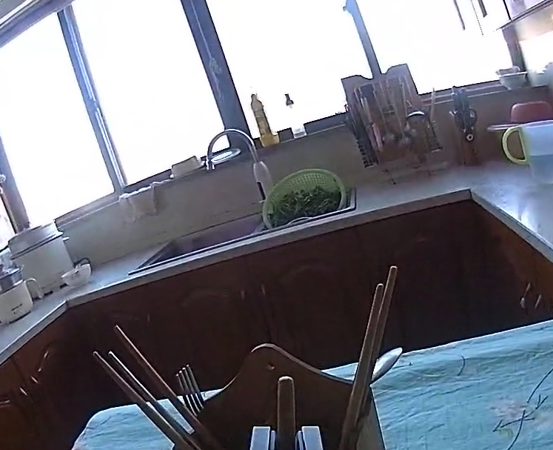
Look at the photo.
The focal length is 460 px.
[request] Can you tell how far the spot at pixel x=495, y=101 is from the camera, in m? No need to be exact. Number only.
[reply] 1.58
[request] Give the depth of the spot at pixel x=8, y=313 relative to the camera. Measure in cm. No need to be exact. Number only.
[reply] 142
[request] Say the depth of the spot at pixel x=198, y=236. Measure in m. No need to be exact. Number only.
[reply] 1.74
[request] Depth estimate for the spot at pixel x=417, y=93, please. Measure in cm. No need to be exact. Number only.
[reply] 152
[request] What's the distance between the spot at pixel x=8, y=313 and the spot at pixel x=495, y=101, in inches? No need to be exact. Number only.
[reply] 78
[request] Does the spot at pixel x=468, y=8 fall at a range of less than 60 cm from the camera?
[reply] no
